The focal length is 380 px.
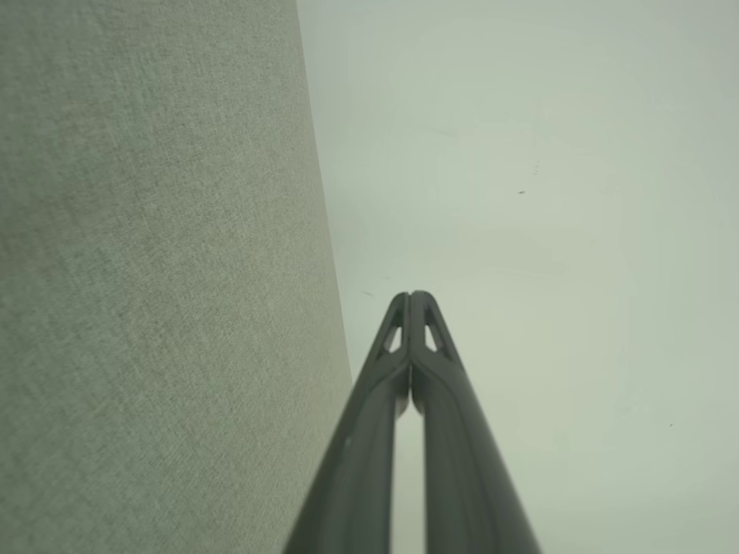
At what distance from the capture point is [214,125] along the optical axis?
252 mm

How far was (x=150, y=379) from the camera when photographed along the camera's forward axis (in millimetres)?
188

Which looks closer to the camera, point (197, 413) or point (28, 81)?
point (28, 81)

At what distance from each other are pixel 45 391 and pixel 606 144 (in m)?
0.550

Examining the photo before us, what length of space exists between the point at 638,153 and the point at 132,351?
0.544m

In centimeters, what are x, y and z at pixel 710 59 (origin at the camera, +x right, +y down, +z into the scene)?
(38.5, -24.8, 38.1)

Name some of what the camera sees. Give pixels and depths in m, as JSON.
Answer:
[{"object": "wall", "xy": [606, 231], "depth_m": 0.477}]

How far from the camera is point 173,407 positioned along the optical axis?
20.2 centimetres

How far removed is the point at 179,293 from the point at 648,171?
0.527 meters

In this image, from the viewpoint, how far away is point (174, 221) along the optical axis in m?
0.209

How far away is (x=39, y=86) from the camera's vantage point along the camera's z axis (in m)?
0.143

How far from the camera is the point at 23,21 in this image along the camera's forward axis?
5.39 inches

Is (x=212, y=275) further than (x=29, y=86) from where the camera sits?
Yes

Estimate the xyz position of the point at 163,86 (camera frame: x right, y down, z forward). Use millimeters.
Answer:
(-106, -99, 205)

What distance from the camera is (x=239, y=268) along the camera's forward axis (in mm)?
269

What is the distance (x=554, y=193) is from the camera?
18.72 inches

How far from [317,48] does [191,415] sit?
1.493 ft

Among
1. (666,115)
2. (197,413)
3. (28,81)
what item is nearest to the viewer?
(28,81)
